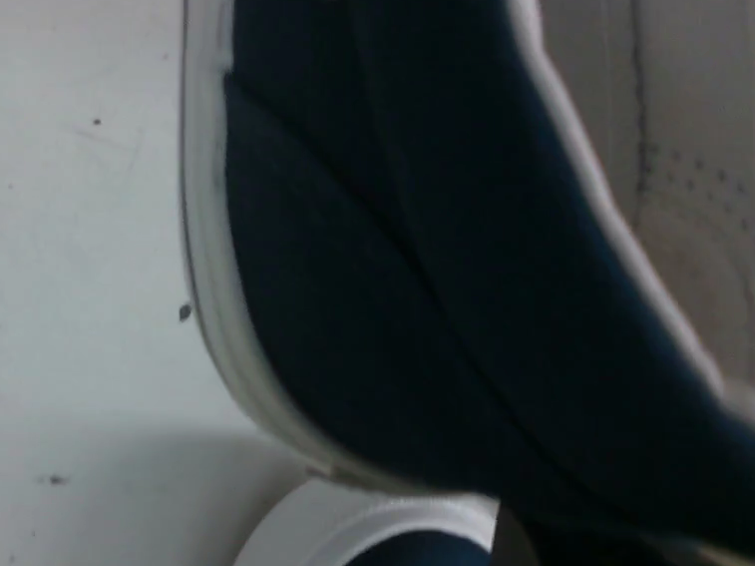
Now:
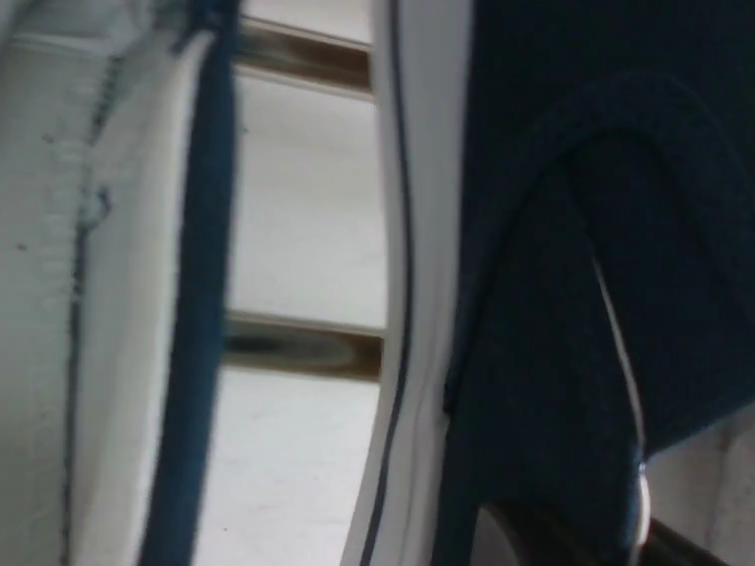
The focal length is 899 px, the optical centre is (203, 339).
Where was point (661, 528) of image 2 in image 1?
on the gripper
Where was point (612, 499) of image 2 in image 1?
on the gripper
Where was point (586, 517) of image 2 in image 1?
on the gripper
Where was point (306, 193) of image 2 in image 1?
out of view
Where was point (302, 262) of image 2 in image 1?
out of view
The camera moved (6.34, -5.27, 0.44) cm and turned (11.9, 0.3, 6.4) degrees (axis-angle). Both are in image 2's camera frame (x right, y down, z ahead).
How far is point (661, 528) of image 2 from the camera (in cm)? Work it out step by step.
Same point in image 1: it moves with the camera, so can't triangulate
Estimated depth ≈ 10.3 cm
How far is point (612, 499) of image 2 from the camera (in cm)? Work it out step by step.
Same point in image 1: it moves with the camera, so can't triangulate
Estimated depth ≈ 10.3 cm
